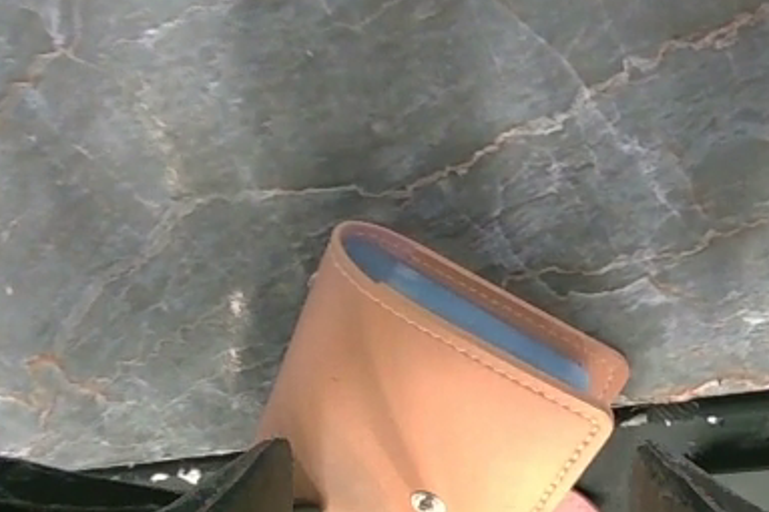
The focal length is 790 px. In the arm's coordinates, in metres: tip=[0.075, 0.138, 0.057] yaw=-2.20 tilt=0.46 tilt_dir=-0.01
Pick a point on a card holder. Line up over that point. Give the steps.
Card holder: at (442, 408)
Spot straight below the gripper: (488, 395)
Offset right in the picture ≈ -0.010 m
Offset up in the picture ≈ -0.005 m
Picture right, in the arm's axes = (cos(yaw), sin(yaw)) = (cos(-2.20), sin(-2.20)) = (-0.589, -0.808)
Picture up, in the arm's axes = (-sin(yaw), cos(yaw)) = (0.808, -0.589)
Move = offset right × picture right + offset up × picture up = -0.010 × (-0.589, -0.808) + (-0.005) × (0.808, -0.589) = (0.002, 0.011) m
Goal = tip + move = (0.075, 0.138) + (0.002, 0.011) = (0.077, 0.149) m
Distance to move = √(0.002² + 0.011²) = 0.011 m
Lined up to begin with (within 0.02 m)? 0.011 < 0.02, so yes
